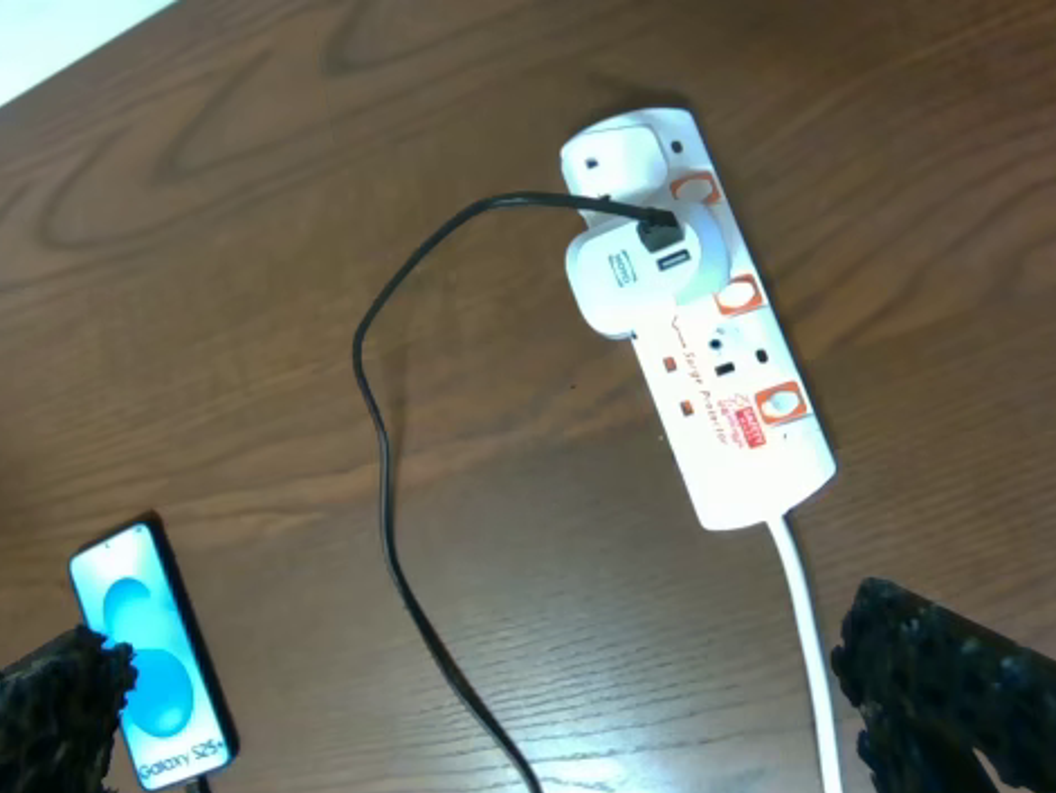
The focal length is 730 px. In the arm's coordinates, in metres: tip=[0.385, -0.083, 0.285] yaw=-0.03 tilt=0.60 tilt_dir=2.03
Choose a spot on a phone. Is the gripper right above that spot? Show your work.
Phone: pixel (129, 587)
Going straight down, the gripper lands at: (625, 519)
Offset right in the image: about -0.309 m
Offset up in the image: about -0.052 m
Image right, in the arm's axes = (cos(yaw), sin(yaw)) = (cos(-0.03), sin(-0.03)) = (1.000, -0.030)
Image up, in the arm's axes = (-sin(yaw), cos(yaw)) = (0.030, 1.000)
Move = offset right * image right + offset up * image up = -0.309 * (1.000, -0.030) + (-0.052) * (0.030, 1.000) = (-0.311, -0.043) m
Target = tip + move = (0.385, -0.083) + (-0.311, -0.043) = (0.074, -0.126) m
Length of the move = sqrt((-0.311)^2 + (-0.043)^2) = 0.314 m
Lined up (within 0.02 m)? 0.314 >= 0.02, so no
